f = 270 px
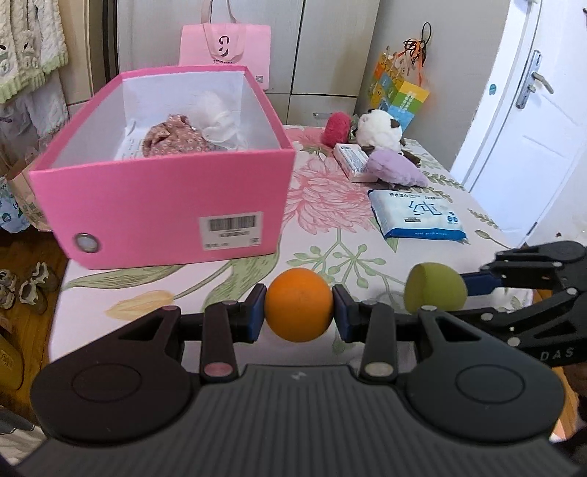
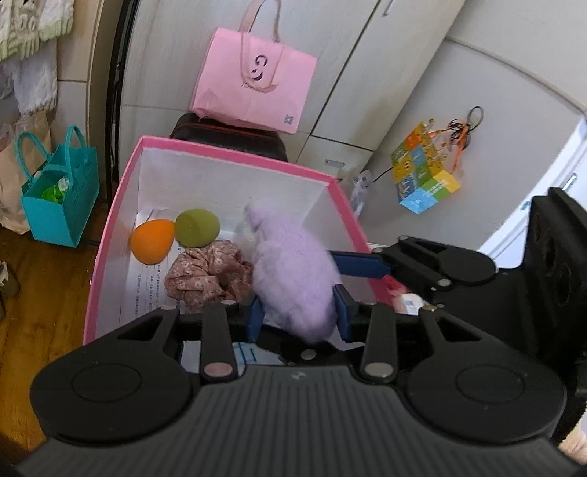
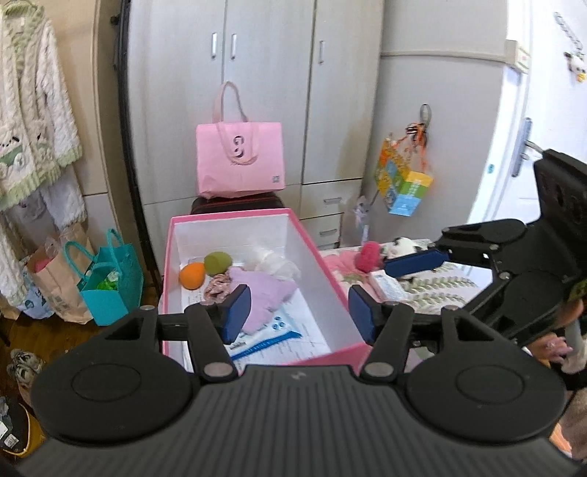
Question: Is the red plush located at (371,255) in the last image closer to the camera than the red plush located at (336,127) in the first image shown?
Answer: no

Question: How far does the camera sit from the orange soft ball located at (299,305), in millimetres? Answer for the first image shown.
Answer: 134

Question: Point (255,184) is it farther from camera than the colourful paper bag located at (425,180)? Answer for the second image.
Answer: no

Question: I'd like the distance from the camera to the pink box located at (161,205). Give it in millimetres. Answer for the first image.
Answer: 177

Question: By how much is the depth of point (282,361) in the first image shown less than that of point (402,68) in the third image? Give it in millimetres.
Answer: 792

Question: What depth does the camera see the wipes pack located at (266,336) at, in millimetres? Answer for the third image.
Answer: 339

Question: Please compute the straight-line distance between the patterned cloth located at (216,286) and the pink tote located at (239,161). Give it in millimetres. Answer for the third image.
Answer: 637

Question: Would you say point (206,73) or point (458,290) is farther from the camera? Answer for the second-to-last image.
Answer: point (206,73)

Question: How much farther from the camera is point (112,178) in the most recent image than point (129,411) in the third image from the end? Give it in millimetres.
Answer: 954

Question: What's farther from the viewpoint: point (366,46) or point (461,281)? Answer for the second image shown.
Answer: point (366,46)

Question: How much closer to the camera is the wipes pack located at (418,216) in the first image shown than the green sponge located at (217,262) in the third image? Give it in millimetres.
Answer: 137

